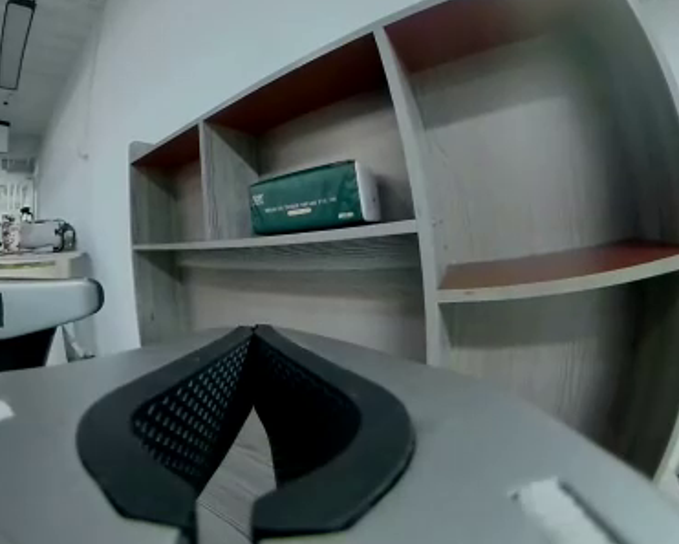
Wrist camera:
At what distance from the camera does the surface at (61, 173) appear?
Roughly 1.329 m.
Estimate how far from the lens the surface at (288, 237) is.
Roughly 0.328 m.
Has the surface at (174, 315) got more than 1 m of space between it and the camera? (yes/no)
No.
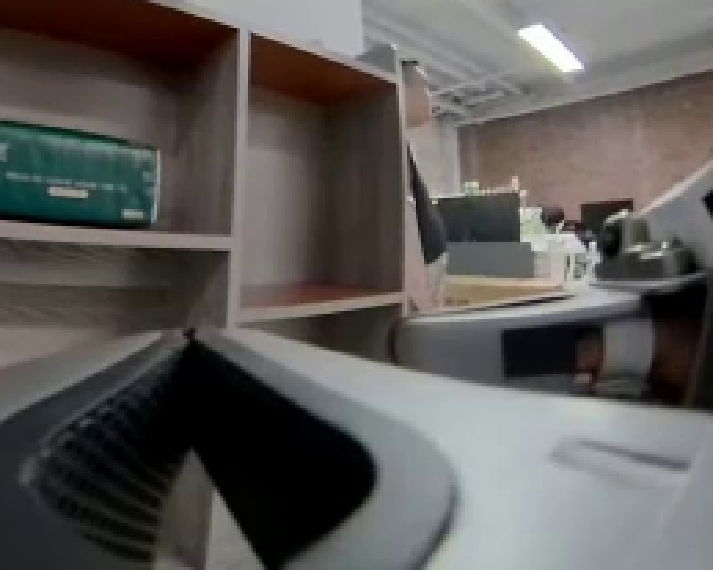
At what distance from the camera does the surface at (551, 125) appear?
Roughly 4.690 m.
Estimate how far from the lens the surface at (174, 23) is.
Roughly 0.308 m.
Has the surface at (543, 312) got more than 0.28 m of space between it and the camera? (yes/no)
No.
